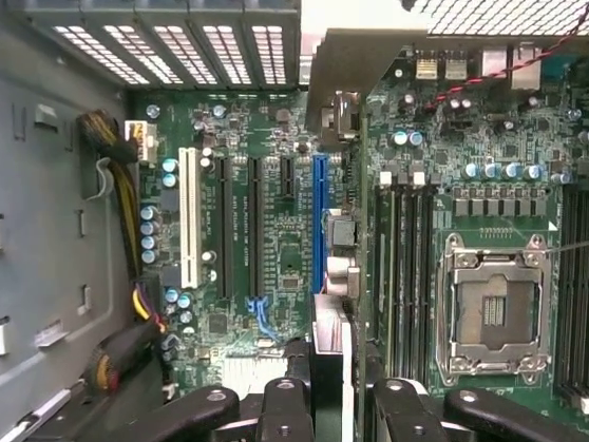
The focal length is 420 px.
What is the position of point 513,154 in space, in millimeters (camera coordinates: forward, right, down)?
(264, 142, -43)

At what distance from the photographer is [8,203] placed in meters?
0.159

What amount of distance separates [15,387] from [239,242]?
0.140 metres

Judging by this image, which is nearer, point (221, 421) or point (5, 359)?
point (221, 421)

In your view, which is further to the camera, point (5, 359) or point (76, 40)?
point (76, 40)

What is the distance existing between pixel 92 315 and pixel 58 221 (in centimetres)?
5.8

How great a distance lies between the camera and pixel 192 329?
0.271 metres

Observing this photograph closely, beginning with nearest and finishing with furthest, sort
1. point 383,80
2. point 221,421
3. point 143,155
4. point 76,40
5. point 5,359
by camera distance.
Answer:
point 221,421
point 5,359
point 76,40
point 143,155
point 383,80

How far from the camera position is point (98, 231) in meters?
0.231

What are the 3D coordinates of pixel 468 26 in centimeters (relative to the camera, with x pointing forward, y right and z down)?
(21.8, 9.2, -10.2)

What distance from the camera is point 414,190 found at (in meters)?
0.257

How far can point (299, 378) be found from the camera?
4.71 inches

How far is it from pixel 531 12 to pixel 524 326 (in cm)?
18.9

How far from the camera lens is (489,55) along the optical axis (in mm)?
236

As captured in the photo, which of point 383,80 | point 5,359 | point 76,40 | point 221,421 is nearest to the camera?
point 221,421

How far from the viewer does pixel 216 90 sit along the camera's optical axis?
0.266m

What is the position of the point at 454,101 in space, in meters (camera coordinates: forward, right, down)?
(0.253, 0.098, -0.073)

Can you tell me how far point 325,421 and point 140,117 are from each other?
22.1 cm

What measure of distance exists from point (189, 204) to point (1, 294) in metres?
0.118

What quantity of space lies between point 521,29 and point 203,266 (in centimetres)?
22.8

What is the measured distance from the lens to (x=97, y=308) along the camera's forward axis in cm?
22.7

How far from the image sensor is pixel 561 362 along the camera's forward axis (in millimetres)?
267

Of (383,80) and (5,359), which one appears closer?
(5,359)
